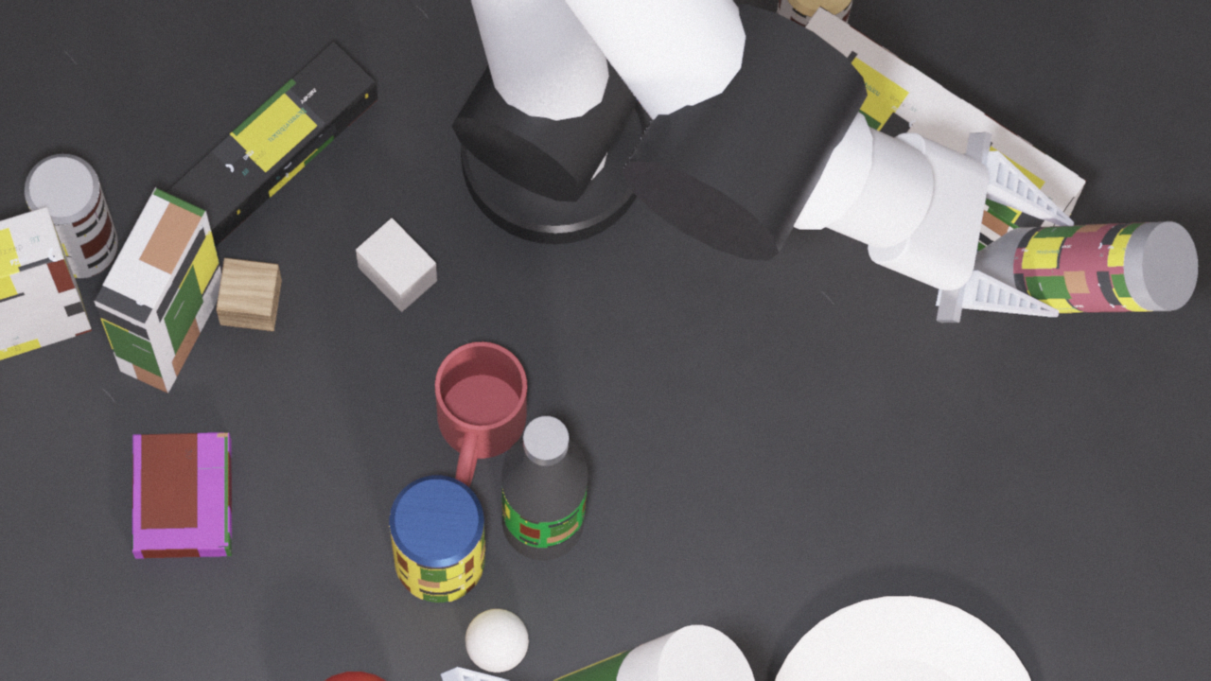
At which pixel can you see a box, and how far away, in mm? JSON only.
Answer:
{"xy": [160, 290], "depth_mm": 2456}

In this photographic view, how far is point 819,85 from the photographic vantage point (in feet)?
6.919

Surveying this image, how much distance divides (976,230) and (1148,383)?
0.426m

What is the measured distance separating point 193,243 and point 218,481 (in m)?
0.193

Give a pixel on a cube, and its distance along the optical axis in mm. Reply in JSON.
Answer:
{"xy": [249, 294], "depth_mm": 2599}

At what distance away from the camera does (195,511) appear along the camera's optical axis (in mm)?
2566

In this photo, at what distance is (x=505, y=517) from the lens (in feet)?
8.315

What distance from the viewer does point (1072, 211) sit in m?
2.676

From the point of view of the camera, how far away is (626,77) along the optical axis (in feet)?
6.965

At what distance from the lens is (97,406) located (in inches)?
102.86

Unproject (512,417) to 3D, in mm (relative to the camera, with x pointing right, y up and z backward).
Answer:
(-67, -55, -2537)

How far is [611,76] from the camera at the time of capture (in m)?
2.510

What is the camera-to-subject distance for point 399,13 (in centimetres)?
270.8

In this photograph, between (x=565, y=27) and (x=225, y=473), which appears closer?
(x=565, y=27)

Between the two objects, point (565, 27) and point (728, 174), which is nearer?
point (728, 174)

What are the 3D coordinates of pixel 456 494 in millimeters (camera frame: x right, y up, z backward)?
(-104, -107, -2475)

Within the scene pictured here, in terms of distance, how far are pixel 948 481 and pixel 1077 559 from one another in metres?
0.110

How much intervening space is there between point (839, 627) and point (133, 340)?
0.547 m

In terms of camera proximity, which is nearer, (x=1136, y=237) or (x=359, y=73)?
(x=1136, y=237)
